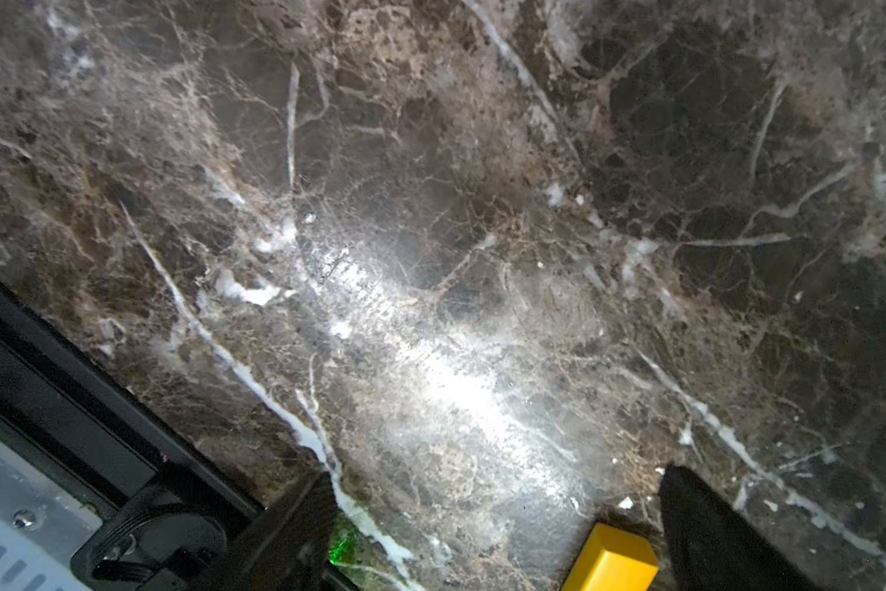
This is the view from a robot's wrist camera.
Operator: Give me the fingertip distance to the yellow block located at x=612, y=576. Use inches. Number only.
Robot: 5.3
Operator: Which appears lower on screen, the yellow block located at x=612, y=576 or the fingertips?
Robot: the yellow block located at x=612, y=576
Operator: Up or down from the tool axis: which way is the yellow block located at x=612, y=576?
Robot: down
